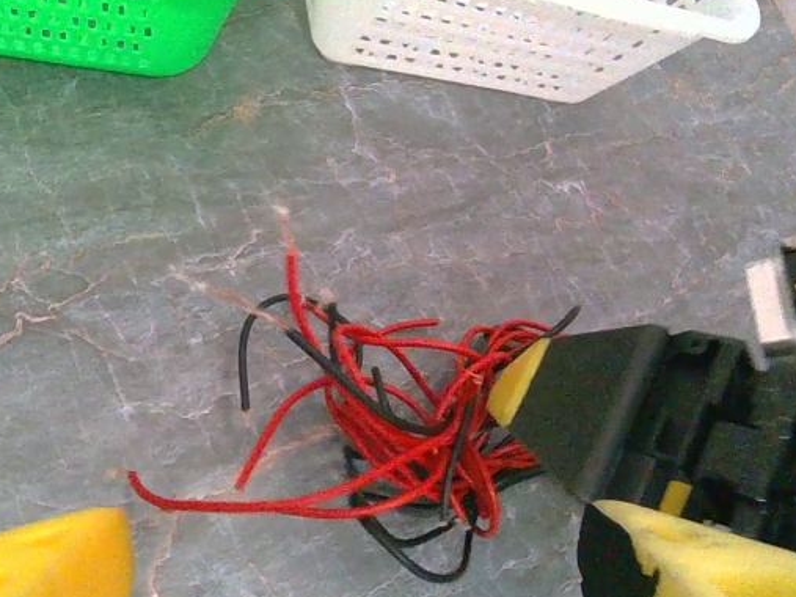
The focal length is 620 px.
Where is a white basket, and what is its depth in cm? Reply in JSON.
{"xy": [551, 14], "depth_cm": 30.1}
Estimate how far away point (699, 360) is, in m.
0.18
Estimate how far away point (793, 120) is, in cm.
52.9
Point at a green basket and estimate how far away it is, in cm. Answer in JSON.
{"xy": [129, 0], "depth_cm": 23.7}
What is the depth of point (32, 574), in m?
0.07
